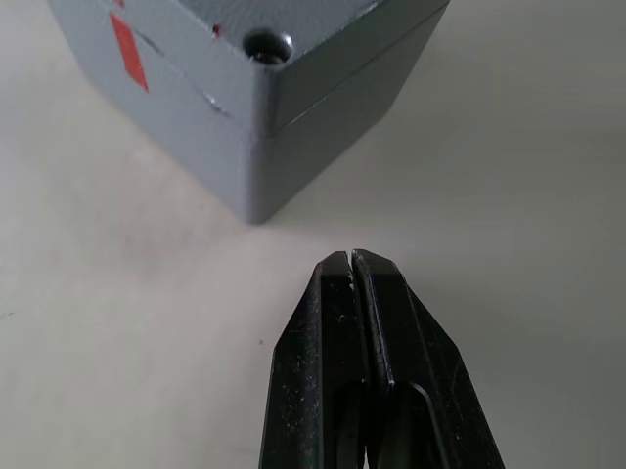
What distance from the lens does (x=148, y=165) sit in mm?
120

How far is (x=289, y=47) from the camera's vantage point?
0.214ft

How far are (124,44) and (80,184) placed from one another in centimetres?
4.6

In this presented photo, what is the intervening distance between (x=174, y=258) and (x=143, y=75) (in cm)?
4.8

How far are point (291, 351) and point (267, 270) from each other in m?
0.050

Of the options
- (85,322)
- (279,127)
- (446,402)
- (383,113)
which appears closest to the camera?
(446,402)

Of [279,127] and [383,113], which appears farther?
[383,113]

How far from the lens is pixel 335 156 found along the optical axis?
0.414 ft

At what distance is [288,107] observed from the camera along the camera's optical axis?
74mm

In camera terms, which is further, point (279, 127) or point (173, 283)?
point (173, 283)

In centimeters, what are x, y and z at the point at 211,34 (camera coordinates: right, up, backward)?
(-1.7, 3.3, -6.5)

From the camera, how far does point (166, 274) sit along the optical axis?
0.107 metres

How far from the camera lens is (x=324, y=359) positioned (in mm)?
60

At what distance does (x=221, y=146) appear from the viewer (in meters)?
0.089

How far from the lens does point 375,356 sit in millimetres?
62

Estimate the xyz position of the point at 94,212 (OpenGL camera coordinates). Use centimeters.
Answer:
(-6.4, 0.6, -11.1)

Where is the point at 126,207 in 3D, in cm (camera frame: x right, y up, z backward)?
(-5.5, 0.8, -11.3)

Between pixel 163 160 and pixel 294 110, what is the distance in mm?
62

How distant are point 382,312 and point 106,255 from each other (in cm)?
8.1

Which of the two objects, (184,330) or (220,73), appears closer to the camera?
(220,73)

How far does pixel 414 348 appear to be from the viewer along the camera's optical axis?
0.202 feet

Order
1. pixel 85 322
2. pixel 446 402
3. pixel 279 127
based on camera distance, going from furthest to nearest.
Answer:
pixel 85 322, pixel 279 127, pixel 446 402

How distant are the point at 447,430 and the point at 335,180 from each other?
0.287 feet
